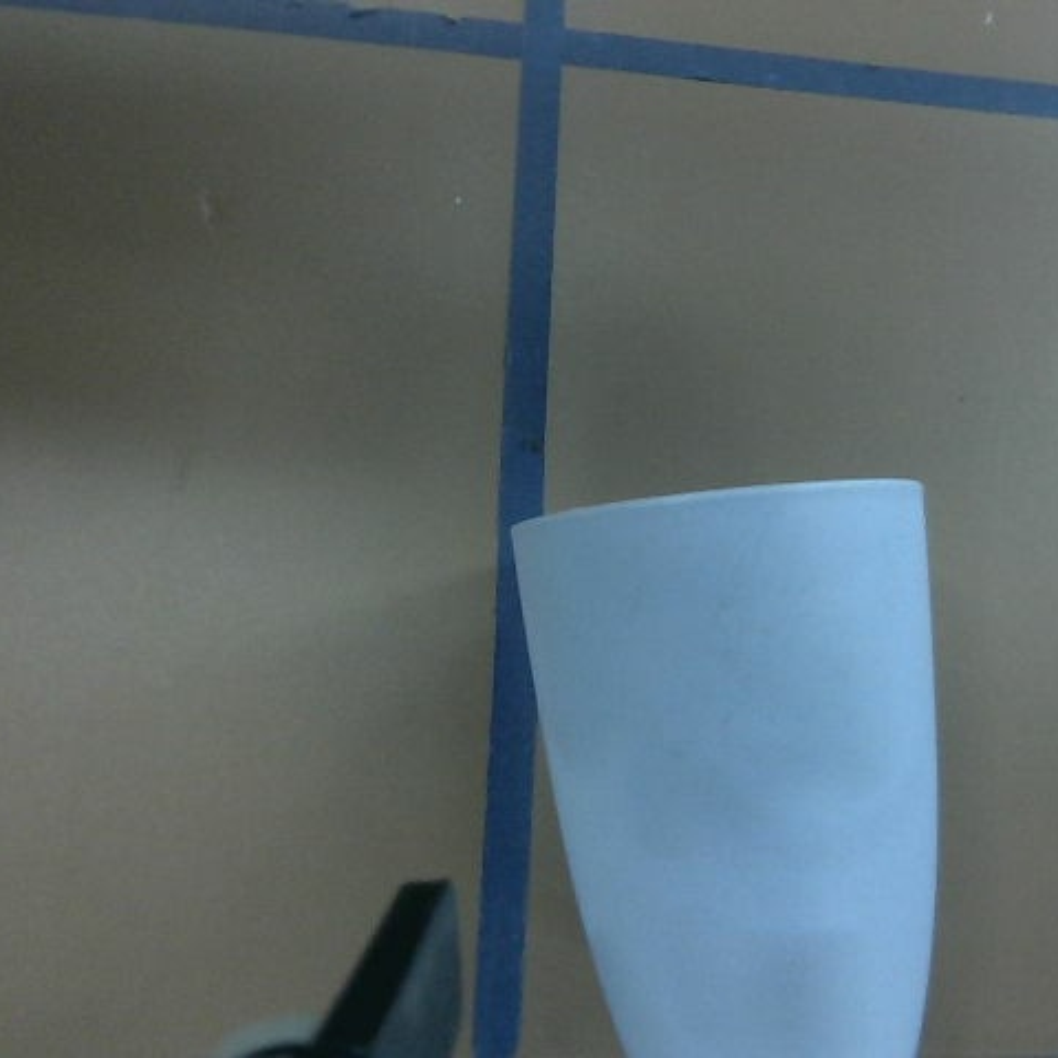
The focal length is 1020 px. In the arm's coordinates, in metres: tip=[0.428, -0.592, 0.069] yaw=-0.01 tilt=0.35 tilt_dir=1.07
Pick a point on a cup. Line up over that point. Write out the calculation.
Cup: pixel (737, 772)
Going straight down, the gripper lands at: (748, 892)
Offset right in the image: about -0.002 m
Offset up in the image: about 0.019 m
Image right, in the arm's axes = (cos(yaw), sin(yaw)) = (cos(-0.01), sin(-0.01)) = (1.000, -0.010)
Image up, in the arm's axes = (-sin(yaw), cos(yaw)) = (0.010, 1.000)
Move = offset right * image right + offset up * image up = -0.002 * (1.000, -0.010) + 0.019 * (0.010, 1.000) = (-0.002, 0.019) m
Target = tip + move = (0.428, -0.592) + (-0.002, 0.019) = (0.426, -0.573) m
Distance to move = sqrt((-0.002)^2 + 0.019^2) = 0.019 m
Lined up before the move (within 0.02 m)? 0.019 < 0.02, so yes
